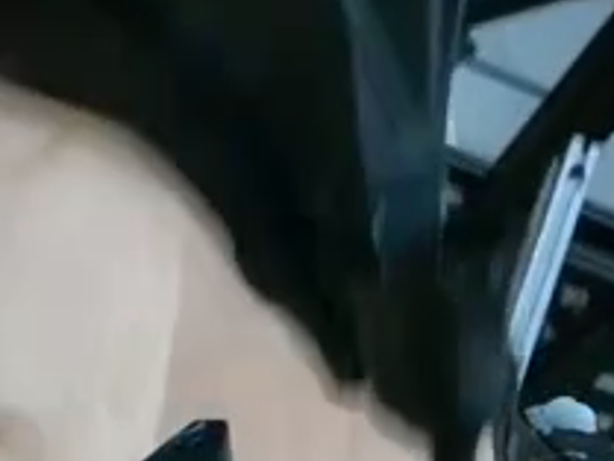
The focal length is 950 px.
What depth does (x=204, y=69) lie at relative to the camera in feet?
0.425

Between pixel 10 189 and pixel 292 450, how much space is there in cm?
19.3

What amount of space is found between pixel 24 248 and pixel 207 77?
13.87 inches

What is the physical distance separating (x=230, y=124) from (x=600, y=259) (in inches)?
21.89

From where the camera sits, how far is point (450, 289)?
0.438 ft

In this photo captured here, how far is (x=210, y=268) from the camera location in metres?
0.503

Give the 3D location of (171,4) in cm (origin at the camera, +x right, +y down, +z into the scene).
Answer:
(-1.8, -3.0, 12.6)

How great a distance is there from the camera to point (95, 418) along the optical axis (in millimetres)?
414

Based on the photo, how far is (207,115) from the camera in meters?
0.131

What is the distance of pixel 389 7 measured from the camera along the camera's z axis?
13.2cm

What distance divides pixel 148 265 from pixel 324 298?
0.357m

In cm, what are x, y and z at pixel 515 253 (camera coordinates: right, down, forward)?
(13.1, 1.5, 60.5)

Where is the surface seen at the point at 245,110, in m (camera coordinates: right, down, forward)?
(-0.009, -0.016, 0.131)

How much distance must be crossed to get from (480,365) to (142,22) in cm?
6.7

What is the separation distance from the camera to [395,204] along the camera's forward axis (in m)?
0.132

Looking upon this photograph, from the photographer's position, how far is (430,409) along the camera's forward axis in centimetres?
13.6

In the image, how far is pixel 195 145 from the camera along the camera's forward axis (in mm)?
133
